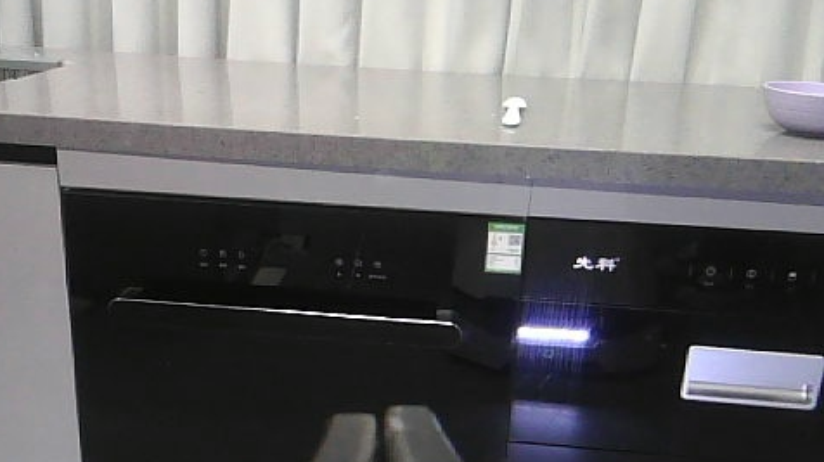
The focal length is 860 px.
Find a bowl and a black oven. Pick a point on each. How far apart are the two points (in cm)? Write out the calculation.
Bowl: pixel (812, 108), depth ≈ 105.7 cm
Black oven: pixel (234, 322), depth ≈ 110.6 cm
Difference in the image plane ≈ 75.9 cm
Depth difference = 110.6 - 105.7 = 4.9 cm
Total distance = √(difference in the image plane² + depth difference²) = √(75.9² + 4.9²) = 76.1 cm
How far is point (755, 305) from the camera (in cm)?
104.3
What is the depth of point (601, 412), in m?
1.113
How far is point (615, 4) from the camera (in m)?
1.536
